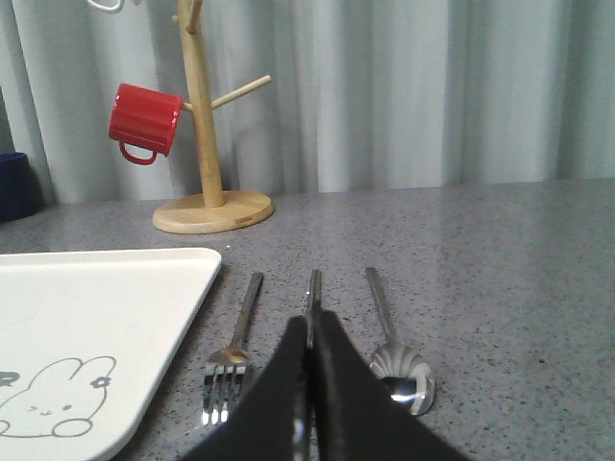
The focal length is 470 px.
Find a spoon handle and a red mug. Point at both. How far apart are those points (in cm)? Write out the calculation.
Spoon handle: at (372, 276), depth ≈ 40.7 cm
Red mug: at (144, 114), depth ≈ 51.4 cm
Offset in the image plane ≈ 28.2 cm
Depth offset = 51.4 - 40.7 = 10.7 cm
Total distance = √(offset in the image plane² + depth offset²) = √(28.2² + 10.7²) = 30.2 cm
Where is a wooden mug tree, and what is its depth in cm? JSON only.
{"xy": [214, 210], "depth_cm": 57.8}
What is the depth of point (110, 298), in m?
0.39
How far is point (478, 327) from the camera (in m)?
0.33
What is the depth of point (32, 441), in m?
0.24
